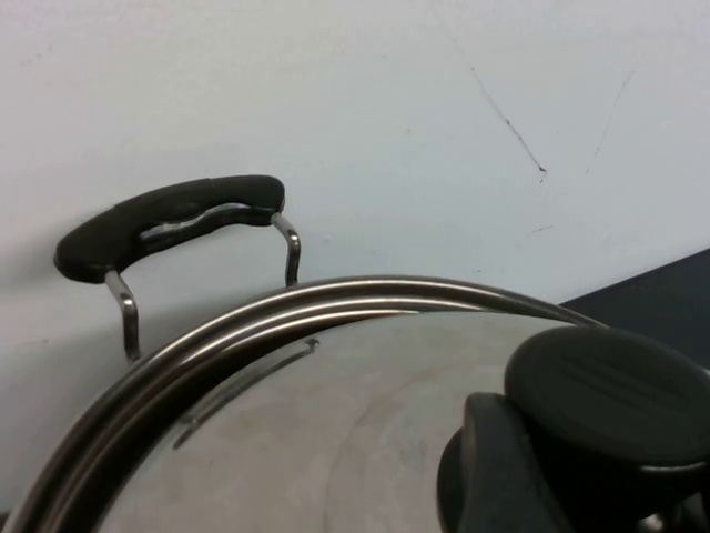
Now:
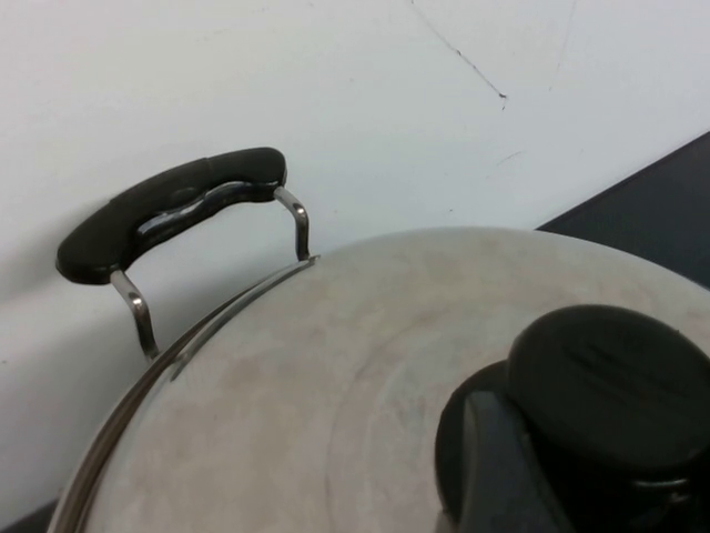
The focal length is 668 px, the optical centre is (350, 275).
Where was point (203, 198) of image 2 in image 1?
[203, 214]
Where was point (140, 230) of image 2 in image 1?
[140, 236]
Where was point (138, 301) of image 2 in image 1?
[129, 302]
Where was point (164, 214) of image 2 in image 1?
[165, 225]
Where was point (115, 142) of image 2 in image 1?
[129, 155]
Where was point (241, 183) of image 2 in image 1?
[240, 205]
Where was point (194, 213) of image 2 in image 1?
[193, 228]
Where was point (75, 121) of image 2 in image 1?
[95, 130]
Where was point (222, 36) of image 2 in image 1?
[242, 72]
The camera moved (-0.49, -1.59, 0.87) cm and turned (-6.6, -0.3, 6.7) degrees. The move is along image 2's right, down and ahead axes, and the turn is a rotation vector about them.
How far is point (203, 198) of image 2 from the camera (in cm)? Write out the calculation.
In image 1: (203, 214)
Lens distortion: small
Without the rotation = (203, 214) rotated by (6.6, 0.3, -6.7) degrees = (194, 153)
Parallax in y = 153 − 198 = -45 px
Pixels from centre = 153 − 275 = -122 px
Depth = (focal length × move down − pixels from centre × move ahead) / parallax = (668 × (-1.59) − (-122) × 0.87) / (-45) = (-1062.12 − (-106.14)) / (-45) = -955.98 / (-45) = 21.2 cm
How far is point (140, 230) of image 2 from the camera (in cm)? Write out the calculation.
In image 1: (140, 236)
Lens distortion: small
Without the rotation = (140, 236) rotated by (6.6, 0.3, -6.7) degrees = (134, 183)
Parallax in y = 183 − 230 = -47 px
Pixels from centre = 183 − 275 = -92 px
Depth = (focal length × move down − pixels from centre × move ahead) / parallax = (668 × (-1.59) − (-92) × 0.87) / (-47) = (-1062.12 − (-80.04)) / (-47) = -982.08 / (-47) = 20.9 cm
